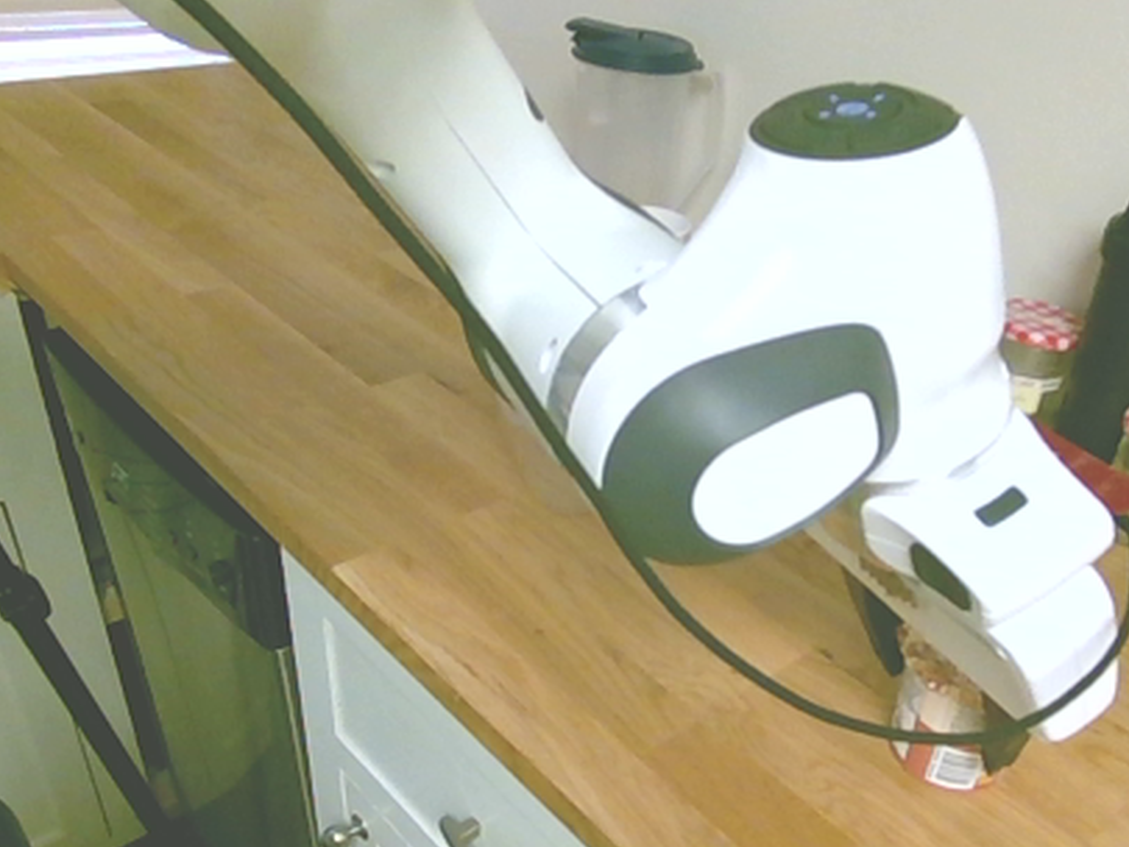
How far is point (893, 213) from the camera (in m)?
0.34
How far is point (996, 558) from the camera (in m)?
0.41
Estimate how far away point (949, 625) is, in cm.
48.2
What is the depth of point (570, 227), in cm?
41.7
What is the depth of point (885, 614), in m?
0.59
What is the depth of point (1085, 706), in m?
0.45
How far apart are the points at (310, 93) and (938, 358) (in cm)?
21.9
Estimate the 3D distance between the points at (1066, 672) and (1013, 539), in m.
0.06
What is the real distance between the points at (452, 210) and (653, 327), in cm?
9.3
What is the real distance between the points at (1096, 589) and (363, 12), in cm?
32.3
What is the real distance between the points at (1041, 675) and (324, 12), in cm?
33.1
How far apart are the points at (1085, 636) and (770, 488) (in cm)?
15.3
